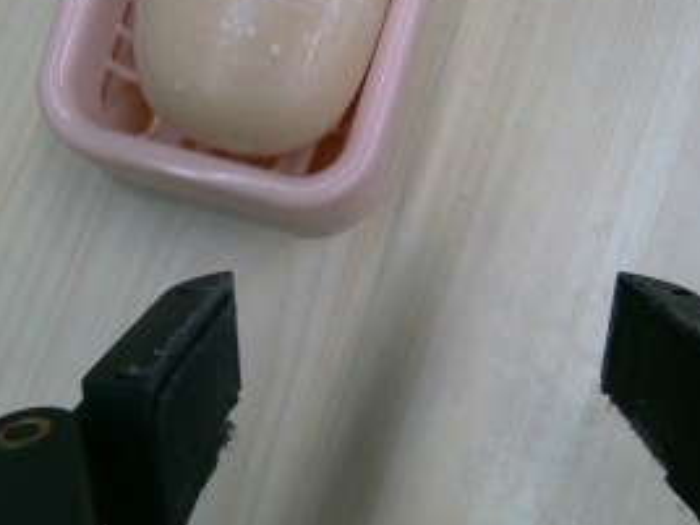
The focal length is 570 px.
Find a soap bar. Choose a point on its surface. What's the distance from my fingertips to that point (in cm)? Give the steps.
Where the fingertips would meet: pixel (422, 312), depth ≈ 11.4 cm
Soap bar: pixel (257, 30), depth ≈ 12.3 cm
Ahead = object depth - fingertip depth = 12.3 - 11.4 = 0.9 cm
Right of the fingertips ≈ -3.5 cm
Down from the fingertips ≈ -6.1 cm
Total distance = √(ahead² + right² + down²) = √(0.9² + (-3.5)² + (-6.1)²) = 7.1 cm
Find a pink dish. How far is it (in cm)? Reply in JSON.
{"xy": [309, 189], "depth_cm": 13.2}
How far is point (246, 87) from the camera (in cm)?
12.5
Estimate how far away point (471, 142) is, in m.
0.166
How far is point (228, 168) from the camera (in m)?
0.133
